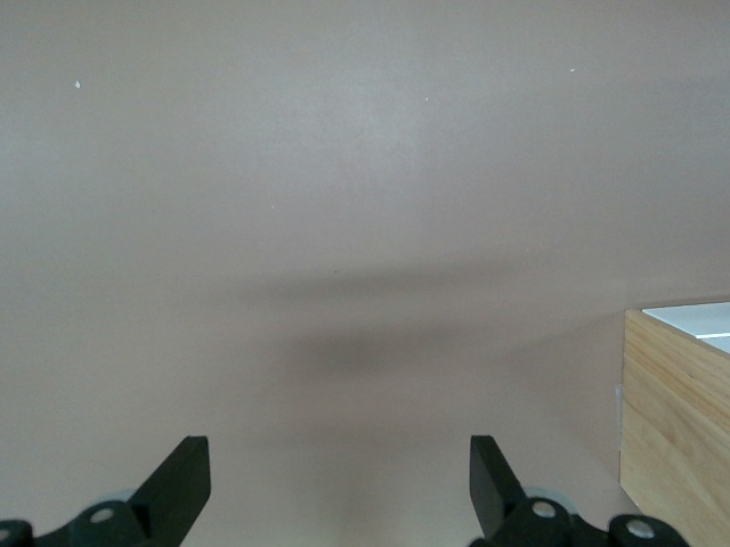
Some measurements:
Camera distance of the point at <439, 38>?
48.4 centimeters

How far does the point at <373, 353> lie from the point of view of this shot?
57.0 centimeters

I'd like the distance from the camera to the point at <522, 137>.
50.8 centimeters

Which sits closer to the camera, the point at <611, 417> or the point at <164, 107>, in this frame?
The point at <164, 107>

